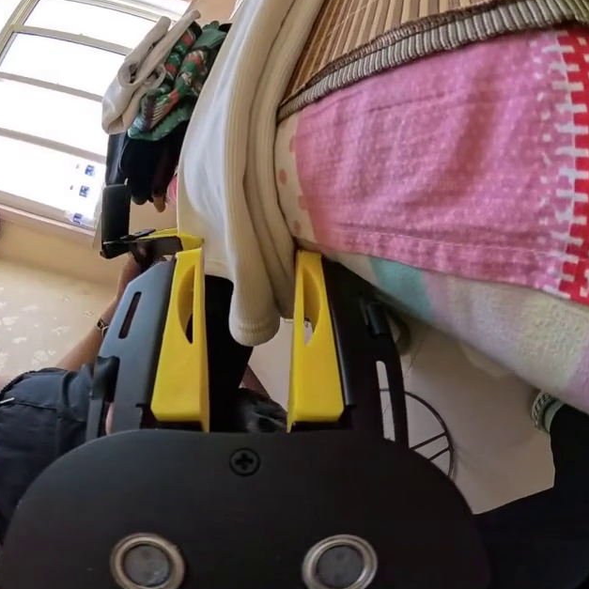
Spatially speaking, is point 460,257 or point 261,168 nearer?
point 460,257

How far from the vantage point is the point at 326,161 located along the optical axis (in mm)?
108

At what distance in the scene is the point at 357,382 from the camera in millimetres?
73

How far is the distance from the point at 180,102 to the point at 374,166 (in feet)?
1.899

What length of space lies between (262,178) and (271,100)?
2.01 inches

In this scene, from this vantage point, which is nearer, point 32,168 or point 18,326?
point 18,326

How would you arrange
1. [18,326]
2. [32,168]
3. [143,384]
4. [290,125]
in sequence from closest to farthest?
[143,384]
[290,125]
[18,326]
[32,168]

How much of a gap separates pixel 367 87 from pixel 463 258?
6.8 centimetres

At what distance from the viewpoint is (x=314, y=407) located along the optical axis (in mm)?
67

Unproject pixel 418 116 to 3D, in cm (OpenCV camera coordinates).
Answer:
(4.1, -5.3, 6.6)

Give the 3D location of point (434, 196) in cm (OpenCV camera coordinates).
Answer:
(4.4, -2.8, 7.3)

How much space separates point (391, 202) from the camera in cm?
8.8

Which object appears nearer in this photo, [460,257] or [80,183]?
[460,257]

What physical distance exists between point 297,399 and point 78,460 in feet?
0.180

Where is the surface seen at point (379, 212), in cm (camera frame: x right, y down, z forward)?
(3.2, -3.0, 9.4)

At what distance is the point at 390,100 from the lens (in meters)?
0.072

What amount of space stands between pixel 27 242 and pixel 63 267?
31.4cm

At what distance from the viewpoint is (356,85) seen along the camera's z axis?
0.268 ft

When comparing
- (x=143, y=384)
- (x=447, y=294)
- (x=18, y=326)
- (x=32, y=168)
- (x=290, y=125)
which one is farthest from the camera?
(x=32, y=168)

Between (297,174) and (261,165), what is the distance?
0.028 meters

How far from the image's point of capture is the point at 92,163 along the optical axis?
1244mm

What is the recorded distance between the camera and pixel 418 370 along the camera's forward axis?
0.691 meters

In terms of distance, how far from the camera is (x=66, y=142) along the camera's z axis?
43.90 inches
